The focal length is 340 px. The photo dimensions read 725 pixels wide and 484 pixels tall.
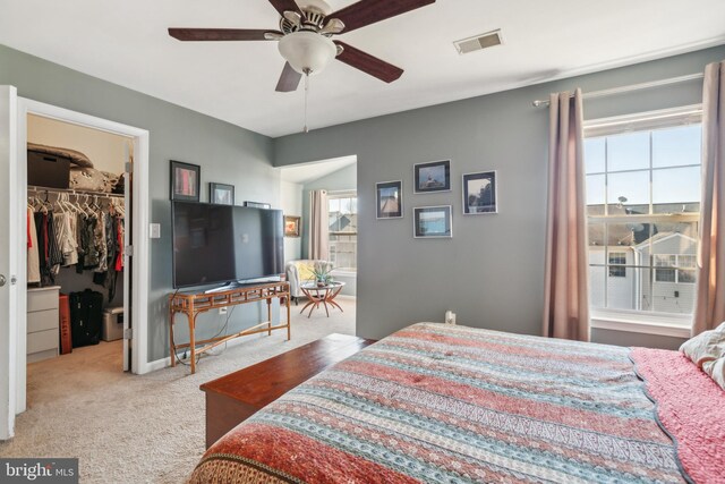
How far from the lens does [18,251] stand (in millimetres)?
2234

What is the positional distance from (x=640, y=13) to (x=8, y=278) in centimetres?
395

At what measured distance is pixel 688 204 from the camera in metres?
2.41

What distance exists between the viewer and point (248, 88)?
9.46 ft

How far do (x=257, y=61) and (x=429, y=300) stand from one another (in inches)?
97.3

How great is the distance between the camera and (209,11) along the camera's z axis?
188 cm

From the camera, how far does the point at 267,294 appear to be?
12.2ft

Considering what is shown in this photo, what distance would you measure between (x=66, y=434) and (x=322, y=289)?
344cm

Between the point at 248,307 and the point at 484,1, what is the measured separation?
3.60m

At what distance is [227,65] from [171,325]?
2.29 metres

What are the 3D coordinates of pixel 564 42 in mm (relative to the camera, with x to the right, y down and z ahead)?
(1324, -1306, 2211)

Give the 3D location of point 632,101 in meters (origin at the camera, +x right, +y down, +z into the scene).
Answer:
(1.96, -1.02, 2.46)

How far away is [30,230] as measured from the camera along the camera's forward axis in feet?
10.6

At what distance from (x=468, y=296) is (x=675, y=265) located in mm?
1486

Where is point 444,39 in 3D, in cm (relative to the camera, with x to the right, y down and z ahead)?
(53, -130, 216)

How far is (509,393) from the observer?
3.99 feet

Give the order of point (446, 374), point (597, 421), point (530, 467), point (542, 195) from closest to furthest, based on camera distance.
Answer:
1. point (530, 467)
2. point (597, 421)
3. point (446, 374)
4. point (542, 195)

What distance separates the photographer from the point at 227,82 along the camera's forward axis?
9.04ft

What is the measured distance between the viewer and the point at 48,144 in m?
3.84

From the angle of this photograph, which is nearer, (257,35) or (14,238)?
(257,35)

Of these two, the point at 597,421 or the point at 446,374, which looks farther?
the point at 446,374

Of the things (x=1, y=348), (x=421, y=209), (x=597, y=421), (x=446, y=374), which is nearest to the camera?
(x=597, y=421)

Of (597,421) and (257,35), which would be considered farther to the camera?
(257,35)
